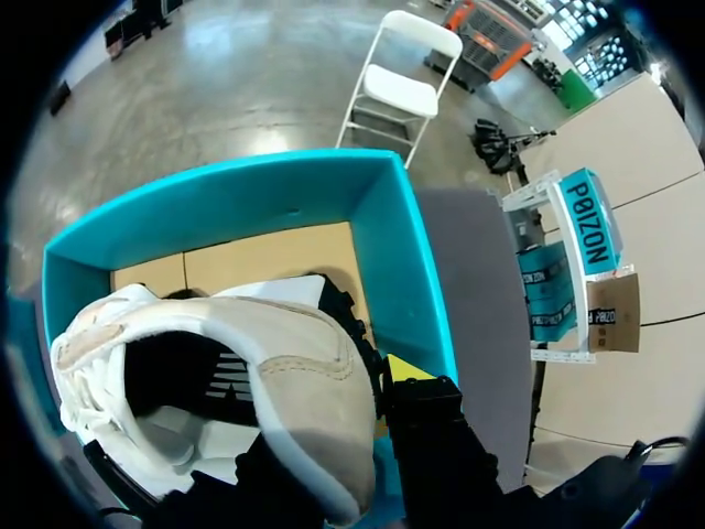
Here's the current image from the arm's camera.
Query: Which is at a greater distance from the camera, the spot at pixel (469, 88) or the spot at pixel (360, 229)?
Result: The spot at pixel (469, 88)
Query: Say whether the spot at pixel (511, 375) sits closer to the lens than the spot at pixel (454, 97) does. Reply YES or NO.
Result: YES
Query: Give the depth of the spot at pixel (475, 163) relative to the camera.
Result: 1568 mm
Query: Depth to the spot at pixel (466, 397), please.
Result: 307 mm
